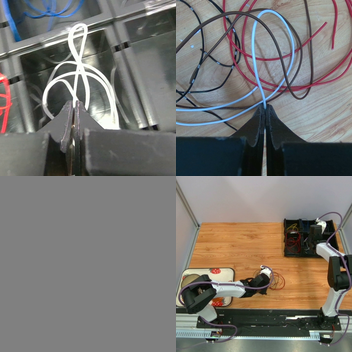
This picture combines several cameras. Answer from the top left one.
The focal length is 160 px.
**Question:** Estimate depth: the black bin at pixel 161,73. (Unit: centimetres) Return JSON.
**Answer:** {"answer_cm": 24.5}

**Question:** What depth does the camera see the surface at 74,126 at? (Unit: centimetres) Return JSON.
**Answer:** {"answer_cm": 9.4}

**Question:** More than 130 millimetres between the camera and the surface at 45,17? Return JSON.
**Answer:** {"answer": true}

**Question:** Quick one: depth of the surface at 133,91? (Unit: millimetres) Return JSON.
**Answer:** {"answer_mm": 166}

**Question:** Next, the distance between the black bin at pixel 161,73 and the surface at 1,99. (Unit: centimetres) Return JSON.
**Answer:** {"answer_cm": 25.0}

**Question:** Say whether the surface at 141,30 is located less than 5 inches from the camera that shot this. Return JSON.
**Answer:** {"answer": false}

